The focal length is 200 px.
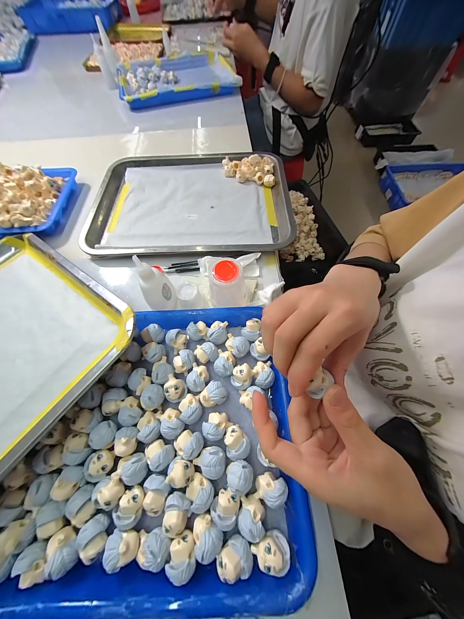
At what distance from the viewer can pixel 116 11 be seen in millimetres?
806

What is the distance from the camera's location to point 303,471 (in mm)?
141

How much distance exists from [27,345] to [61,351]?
0.164 feet

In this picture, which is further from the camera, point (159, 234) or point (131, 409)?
point (159, 234)

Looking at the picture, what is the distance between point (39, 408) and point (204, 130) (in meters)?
0.637

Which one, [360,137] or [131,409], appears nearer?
[131,409]

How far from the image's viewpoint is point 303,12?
560 mm

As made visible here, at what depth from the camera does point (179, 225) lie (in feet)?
1.181

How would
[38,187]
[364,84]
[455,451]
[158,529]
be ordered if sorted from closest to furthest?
[455,451]
[158,529]
[38,187]
[364,84]

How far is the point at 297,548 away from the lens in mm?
167

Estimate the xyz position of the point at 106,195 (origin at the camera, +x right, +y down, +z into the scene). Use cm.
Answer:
(-24.0, -21.7, 38.7)

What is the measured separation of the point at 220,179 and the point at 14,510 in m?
0.526

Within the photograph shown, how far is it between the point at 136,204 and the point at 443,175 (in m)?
2.073

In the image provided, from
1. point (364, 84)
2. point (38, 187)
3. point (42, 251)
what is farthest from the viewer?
point (364, 84)

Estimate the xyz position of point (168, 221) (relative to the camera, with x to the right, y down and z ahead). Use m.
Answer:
(-0.114, -0.158, 0.365)

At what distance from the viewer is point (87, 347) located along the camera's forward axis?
0.223m

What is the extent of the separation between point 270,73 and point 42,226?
2.662 feet

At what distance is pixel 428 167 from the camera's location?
1.427 m

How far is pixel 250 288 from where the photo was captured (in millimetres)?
292

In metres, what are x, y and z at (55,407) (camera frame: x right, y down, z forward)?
(-0.155, 0.086, 0.178)

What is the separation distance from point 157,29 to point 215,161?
92.2 centimetres

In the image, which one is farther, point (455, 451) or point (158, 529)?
point (158, 529)

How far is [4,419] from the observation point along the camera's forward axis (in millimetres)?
192
